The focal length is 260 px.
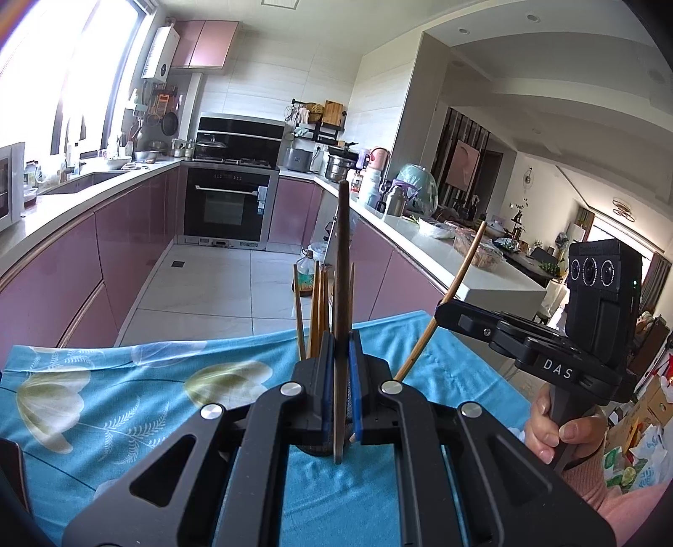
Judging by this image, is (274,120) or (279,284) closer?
(279,284)

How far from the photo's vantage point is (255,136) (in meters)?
2.217

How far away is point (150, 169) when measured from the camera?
1.228 m

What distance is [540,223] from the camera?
357.1cm

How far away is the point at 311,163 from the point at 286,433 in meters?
2.666

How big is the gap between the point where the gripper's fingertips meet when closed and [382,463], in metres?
0.252

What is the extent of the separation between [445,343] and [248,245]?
2161 millimetres

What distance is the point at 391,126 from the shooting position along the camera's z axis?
163.2 cm

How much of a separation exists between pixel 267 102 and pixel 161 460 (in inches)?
114.38

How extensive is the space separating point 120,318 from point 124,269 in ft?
0.837

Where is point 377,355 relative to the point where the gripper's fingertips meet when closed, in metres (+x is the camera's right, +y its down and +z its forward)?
(0.071, 0.118, 0.326)

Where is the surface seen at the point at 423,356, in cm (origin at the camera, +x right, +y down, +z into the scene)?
(17.0, 16.7, 47.9)

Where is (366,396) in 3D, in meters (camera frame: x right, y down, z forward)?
(0.009, 0.040, 0.076)

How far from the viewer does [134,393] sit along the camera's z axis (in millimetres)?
235

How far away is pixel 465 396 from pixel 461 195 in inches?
149.04

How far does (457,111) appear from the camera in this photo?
113.92 inches

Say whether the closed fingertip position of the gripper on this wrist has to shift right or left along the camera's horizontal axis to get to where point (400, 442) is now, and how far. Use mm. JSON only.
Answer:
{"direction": "right", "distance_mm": 19}

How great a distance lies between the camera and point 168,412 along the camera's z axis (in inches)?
9.38

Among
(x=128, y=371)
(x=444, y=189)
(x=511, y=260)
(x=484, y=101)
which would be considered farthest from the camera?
(x=444, y=189)

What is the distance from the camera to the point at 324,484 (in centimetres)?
22.2

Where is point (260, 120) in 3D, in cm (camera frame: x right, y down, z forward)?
(-78.0, -151.2, 219.1)

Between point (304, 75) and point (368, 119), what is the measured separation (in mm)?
994

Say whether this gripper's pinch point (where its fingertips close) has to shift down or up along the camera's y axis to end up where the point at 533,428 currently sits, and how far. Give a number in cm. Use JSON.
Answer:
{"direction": "down", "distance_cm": 10.2}

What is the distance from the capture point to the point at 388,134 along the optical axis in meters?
1.685

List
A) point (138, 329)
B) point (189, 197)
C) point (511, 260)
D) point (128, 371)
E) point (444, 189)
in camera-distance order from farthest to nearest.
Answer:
point (444, 189)
point (189, 197)
point (511, 260)
point (138, 329)
point (128, 371)

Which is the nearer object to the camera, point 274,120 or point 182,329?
point 182,329
